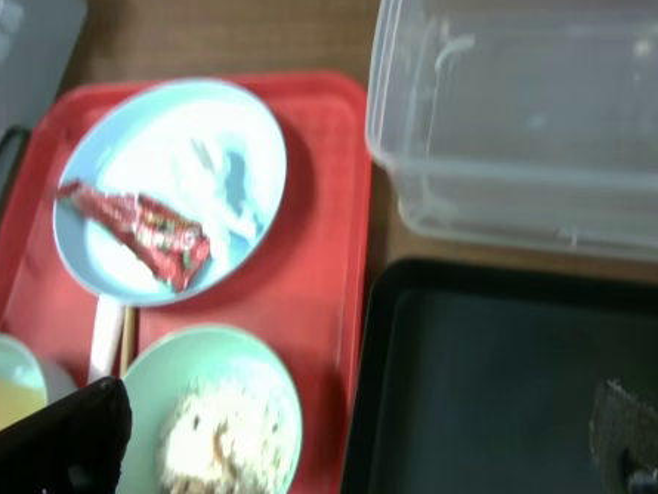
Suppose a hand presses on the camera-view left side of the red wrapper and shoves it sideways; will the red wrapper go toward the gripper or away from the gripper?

toward the gripper

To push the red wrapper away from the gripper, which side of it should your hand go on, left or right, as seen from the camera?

right

